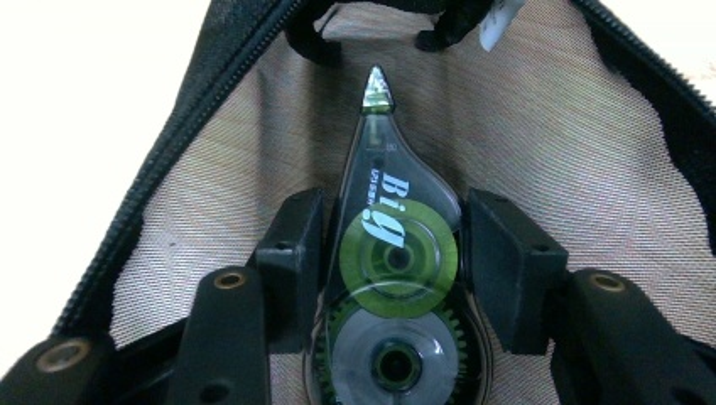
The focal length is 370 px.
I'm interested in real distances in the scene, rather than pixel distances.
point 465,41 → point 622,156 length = 72 millimetres
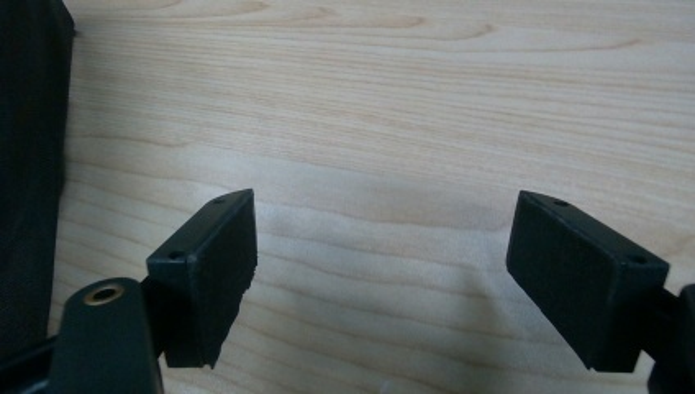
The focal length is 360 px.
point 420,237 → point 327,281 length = 35 millimetres
